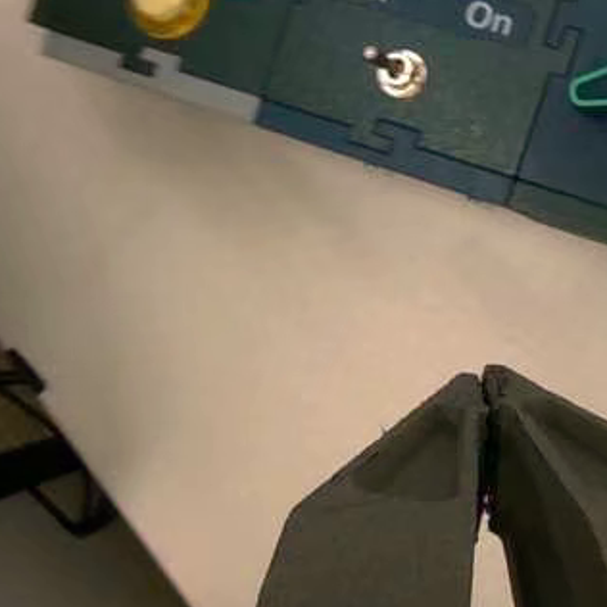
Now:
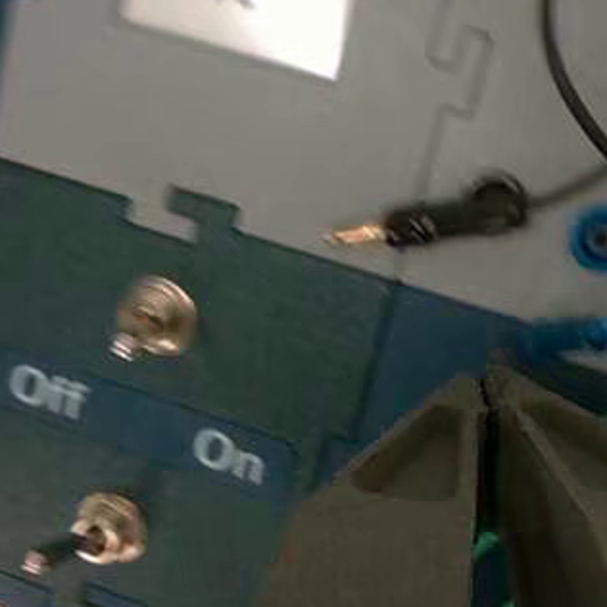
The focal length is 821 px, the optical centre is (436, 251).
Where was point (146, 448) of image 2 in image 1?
[432, 17]
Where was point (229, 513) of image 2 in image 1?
[485, 58]
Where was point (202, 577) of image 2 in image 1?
[462, 105]
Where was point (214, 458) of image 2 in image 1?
[478, 20]
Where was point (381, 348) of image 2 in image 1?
out of view
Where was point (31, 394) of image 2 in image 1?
out of view
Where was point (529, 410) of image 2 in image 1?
on the gripper
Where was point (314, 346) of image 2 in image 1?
out of view
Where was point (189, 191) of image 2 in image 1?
out of view
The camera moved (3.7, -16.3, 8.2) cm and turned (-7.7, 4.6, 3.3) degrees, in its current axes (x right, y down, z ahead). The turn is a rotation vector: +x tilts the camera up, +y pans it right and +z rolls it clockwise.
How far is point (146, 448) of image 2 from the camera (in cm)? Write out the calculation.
Match in image 1: (432, 17)
Lens distortion: small
With the camera's turn undone = (432, 17) rotated by (7.7, -4.6, -3.3) degrees = (346, -107)
Disparity in y = -107 - 448 = -555 px
Pixels from centre = -107 - 251 = -358 px
Depth = (focal length · move down - pixels from centre · move ahead) / disparity = (821 · (-16.3) - (-358) · 8.2) / (-555) = (-13382.3 - (-2935.6)) / (-555) = -10446.7 / (-555) = 18.8 cm
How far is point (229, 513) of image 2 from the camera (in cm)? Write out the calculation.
Match in image 1: (485, 58)
Lens distortion: small
With the camera's turn undone = (485, 58) rotated by (7.7, -4.6, -3.3) degrees = (405, -63)
Disparity in y = -63 - 513 = -576 px
Pixels from centre = -63 - 251 = -314 px
Depth = (focal length · move down - pixels from centre · move ahead) / disparity = (821 · (-16.3) - (-314) · 8.2) / (-576) = (-13382.3 - (-2574.8)) / (-576) = -10807.5 / (-576) = 18.8 cm
